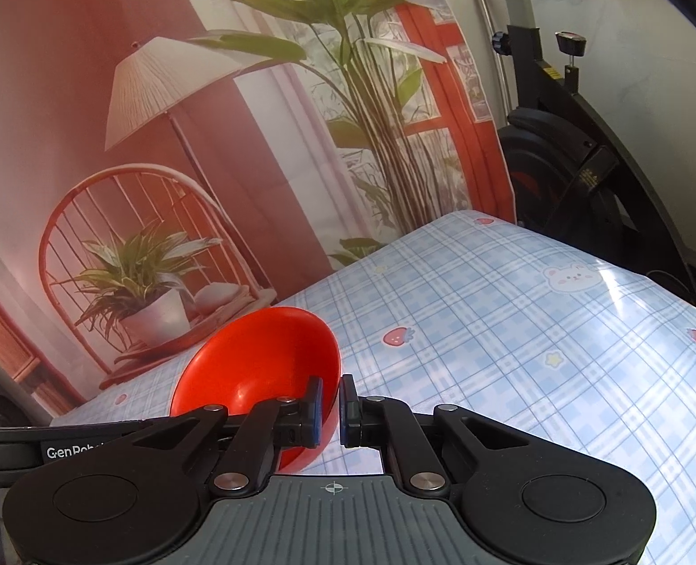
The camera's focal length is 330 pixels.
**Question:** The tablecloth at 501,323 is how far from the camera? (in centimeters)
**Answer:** 27.2 centimeters

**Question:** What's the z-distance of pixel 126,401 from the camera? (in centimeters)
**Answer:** 41.8 centimeters

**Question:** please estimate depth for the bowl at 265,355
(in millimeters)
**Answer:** 192 millimeters

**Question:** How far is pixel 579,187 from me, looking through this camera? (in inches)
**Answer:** 18.6 inches

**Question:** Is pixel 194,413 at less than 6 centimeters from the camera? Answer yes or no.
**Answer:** no

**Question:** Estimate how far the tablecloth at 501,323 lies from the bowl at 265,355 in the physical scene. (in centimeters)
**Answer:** 20.1 centimeters

